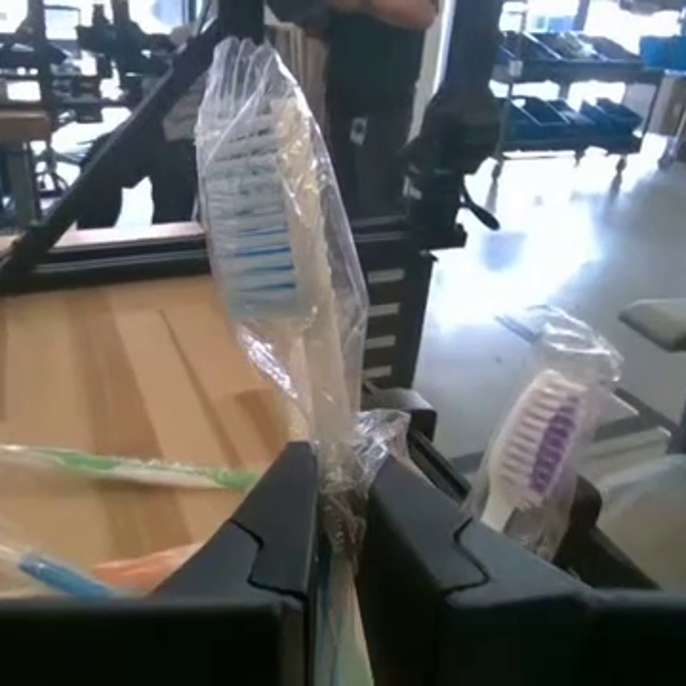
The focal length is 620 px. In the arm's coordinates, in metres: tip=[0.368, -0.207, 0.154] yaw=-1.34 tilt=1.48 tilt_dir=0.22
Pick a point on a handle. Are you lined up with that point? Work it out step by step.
Handle: at (330, 458)
Going straight down, the gripper lands: below the image
Gap right in the image ~ -0.003 m
Gap up in the image ~ -0.012 m (measured in the arm's xy plane; from this camera angle, the point appears above the landing spot)
Image right, in the arm's axes = (cos(yaw), sin(yaw)) = (cos(-1.34), sin(-1.34)) = (0.229, -0.973)
Image up, in the arm's axes = (-sin(yaw), cos(yaw)) = (0.973, 0.229)
Move = gap right * image right + gap up * image up = -0.003 * (0.229, -0.973) + (-0.012) * (0.973, 0.229) = (-0.012, 0.000) m
Target = tip + move = (0.368, -0.207) + (-0.012, 0.000) = (0.356, -0.207) m
Distance to move = sqrt((-0.012)**2 + 0.000**2) = 0.012 m
Lined up (within 0.02 m)? 0.012 < 0.02, so yes
